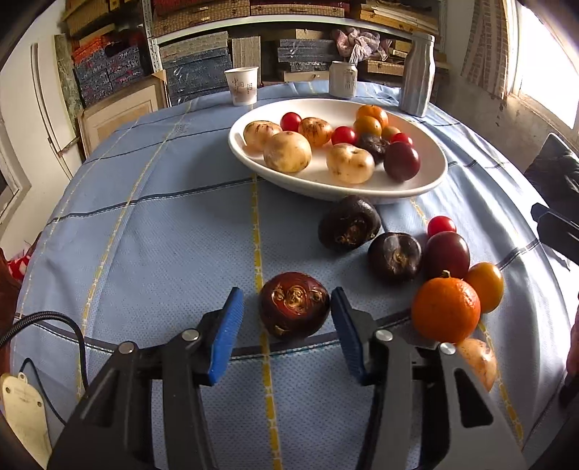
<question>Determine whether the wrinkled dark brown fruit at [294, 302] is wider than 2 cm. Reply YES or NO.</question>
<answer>YES</answer>
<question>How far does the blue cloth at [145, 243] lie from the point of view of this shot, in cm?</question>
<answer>17.5</answer>
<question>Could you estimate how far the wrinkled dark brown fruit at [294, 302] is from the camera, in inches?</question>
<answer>4.3</answer>
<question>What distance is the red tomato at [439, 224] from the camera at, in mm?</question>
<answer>153</answer>
